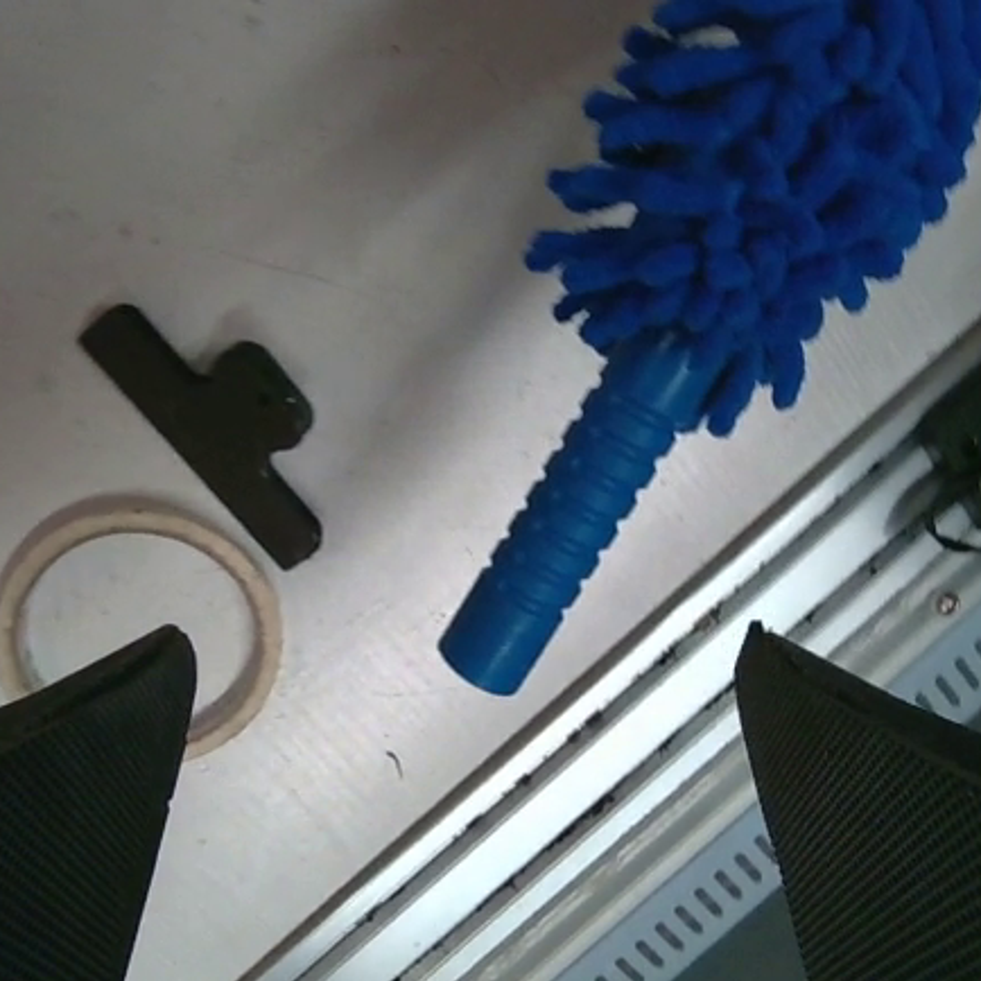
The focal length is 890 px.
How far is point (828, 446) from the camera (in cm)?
33.7
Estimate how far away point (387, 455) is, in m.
0.308
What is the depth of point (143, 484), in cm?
29.6
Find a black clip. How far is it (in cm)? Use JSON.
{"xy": [242, 412], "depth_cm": 28.0}
